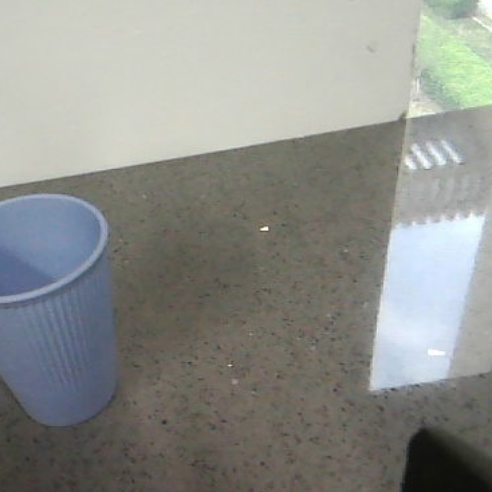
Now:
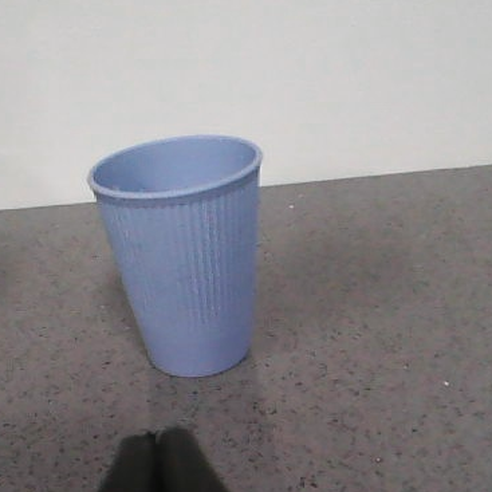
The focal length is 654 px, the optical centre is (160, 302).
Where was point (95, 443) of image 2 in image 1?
out of view
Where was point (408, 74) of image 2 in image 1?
[241, 56]
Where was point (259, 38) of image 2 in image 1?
[92, 26]
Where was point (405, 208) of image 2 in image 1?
[248, 195]
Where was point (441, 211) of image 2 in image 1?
[280, 196]
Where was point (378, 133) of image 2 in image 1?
[219, 112]
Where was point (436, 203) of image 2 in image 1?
[275, 186]
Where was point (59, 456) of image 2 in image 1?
out of view
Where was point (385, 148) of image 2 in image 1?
[227, 125]
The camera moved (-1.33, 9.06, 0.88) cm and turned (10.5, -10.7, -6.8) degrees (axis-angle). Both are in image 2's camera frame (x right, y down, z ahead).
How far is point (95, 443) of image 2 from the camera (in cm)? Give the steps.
Same point in image 1: out of view, so can't triangulate
Depth by eye ≈ 30.2 cm
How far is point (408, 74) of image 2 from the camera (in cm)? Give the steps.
Same point in image 1: (241, 56)
Lens distortion: small
Corrected for the turn = (241, 56) rotated by (-10.5, 10.7, 6.8) degrees = (384, 196)
Parallax in y = 196 - 74 = 122 px
Pixels from centre = 196 - 302 = -106 px
Depth = (focal length * move down - pixels from centre * move ahead) / parallax = (654 * 9.06 - (-106) * 0.88) / 122 = (5925.24 - (-93.28)) / 122 = 6018.52 / 122 = 49.3 cm
